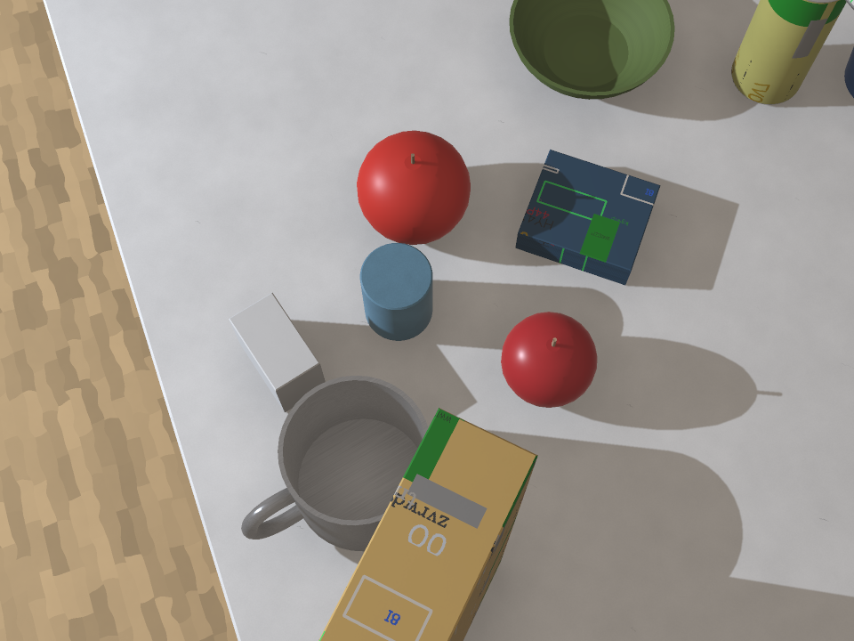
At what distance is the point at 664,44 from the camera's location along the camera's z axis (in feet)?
2.80

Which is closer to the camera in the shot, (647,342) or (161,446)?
(647,342)

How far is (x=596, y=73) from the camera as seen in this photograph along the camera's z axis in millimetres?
876

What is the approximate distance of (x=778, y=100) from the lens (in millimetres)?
860

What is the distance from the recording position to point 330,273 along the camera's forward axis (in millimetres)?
822

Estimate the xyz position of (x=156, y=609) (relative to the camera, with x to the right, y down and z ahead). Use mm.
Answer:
(-336, 358, 1427)

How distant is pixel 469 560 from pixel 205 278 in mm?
413

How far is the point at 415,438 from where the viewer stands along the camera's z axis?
75.4 cm

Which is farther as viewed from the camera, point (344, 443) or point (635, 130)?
point (635, 130)

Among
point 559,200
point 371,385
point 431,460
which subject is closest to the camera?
point 431,460

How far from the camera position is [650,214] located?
808 millimetres

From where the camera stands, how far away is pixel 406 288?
0.75 meters

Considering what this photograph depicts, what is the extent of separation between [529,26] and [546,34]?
0.057 feet

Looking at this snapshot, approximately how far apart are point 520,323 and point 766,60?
266mm

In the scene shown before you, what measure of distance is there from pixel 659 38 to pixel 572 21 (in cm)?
7.1

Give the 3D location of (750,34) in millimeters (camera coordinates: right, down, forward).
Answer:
(231, -205, 823)

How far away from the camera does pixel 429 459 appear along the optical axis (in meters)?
0.48
